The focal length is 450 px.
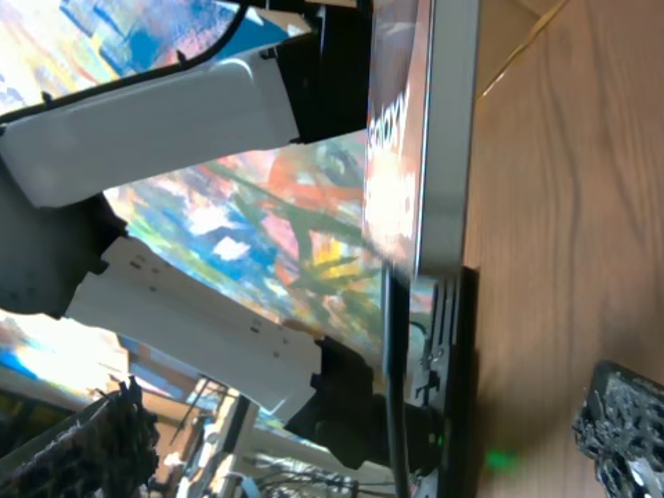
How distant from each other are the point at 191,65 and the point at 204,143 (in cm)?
4.5

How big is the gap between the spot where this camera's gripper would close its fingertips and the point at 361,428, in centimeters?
31.7

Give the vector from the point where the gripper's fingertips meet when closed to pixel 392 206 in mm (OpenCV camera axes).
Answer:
(10, -44, 2)

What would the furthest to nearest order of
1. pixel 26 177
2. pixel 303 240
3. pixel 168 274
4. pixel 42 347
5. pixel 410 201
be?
pixel 42 347, pixel 303 240, pixel 168 274, pixel 26 177, pixel 410 201

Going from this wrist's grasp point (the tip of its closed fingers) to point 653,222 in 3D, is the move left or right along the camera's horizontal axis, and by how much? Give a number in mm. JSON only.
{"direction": "right", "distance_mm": 232}

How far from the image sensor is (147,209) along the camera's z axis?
1.318 metres

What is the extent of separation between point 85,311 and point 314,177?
0.747 meters

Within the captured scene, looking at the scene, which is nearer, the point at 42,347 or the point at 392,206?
the point at 392,206

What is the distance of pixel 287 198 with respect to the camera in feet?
3.650

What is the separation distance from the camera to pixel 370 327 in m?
1.518

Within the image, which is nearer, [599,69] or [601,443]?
[601,443]

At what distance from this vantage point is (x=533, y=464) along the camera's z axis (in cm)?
33.5

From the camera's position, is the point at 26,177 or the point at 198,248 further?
the point at 198,248

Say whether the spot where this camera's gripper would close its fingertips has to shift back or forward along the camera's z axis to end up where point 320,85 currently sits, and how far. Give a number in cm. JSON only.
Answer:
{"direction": "forward", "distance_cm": 15.9}

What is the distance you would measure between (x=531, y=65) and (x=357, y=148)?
1.275ft

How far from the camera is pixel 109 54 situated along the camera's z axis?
880mm

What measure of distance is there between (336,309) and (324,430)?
1.116m

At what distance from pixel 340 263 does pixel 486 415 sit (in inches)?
34.88

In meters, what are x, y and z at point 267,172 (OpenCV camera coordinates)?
(-0.149, -0.180, 1.057)

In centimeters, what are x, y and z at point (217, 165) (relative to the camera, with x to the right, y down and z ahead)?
(-27.3, -20.1, 108.7)

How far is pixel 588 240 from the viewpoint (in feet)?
1.220

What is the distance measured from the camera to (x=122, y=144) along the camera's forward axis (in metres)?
0.278

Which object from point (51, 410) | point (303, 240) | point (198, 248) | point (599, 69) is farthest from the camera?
point (51, 410)

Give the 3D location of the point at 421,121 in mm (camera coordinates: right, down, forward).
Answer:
(15, -21, 73)

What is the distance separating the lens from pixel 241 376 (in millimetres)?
358

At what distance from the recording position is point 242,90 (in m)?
0.261

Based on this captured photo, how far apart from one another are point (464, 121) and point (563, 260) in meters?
0.372
